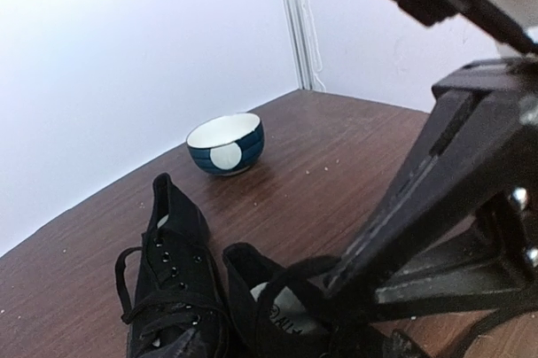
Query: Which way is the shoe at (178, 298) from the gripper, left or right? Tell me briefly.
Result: Going by the photo, left.
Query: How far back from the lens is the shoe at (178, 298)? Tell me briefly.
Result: It's 19.6 cm away.
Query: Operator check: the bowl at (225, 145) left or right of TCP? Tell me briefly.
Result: I'd say left.
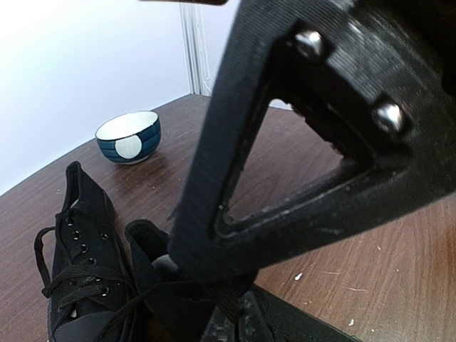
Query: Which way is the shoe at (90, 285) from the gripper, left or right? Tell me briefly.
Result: Going by the photo, left.
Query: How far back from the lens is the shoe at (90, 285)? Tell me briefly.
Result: It's 14.7 cm away.
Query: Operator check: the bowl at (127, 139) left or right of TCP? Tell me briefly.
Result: I'd say left.
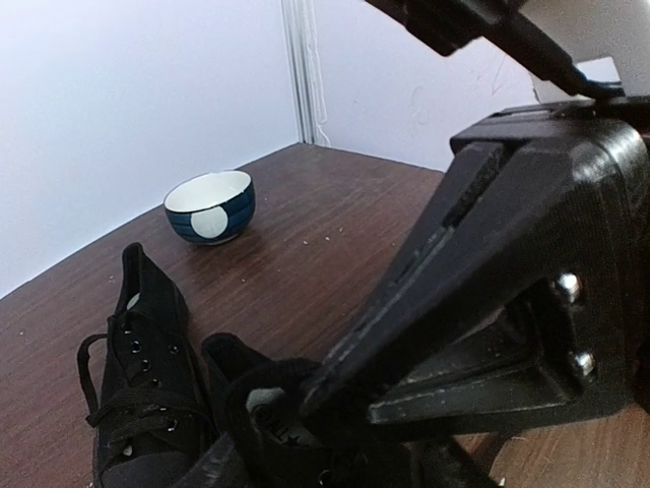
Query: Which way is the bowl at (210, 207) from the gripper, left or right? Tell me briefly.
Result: Going by the photo, left.
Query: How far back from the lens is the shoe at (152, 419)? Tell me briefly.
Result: It's 16.1 cm away.
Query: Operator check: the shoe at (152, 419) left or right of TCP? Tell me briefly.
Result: I'd say left.
